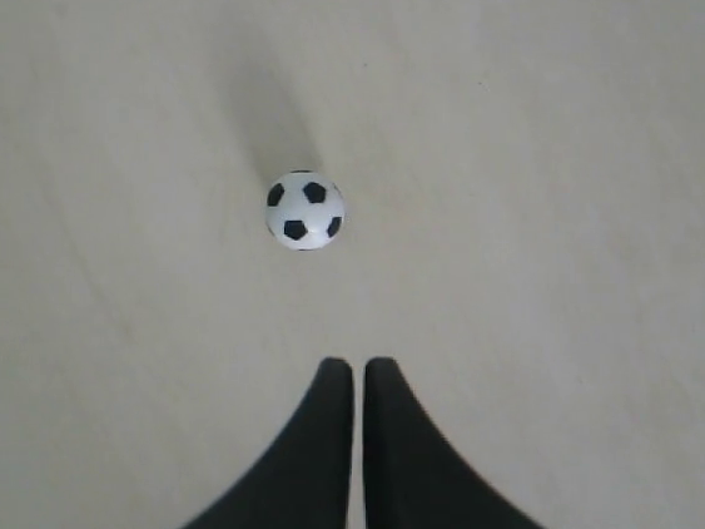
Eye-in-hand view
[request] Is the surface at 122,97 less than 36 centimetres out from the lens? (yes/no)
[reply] yes
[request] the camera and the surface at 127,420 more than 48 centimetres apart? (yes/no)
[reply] no
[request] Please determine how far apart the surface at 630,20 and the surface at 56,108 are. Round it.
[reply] 28 centimetres
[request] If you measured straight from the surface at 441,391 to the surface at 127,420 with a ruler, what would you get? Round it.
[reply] 15 centimetres
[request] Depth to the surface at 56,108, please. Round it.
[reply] 29 centimetres
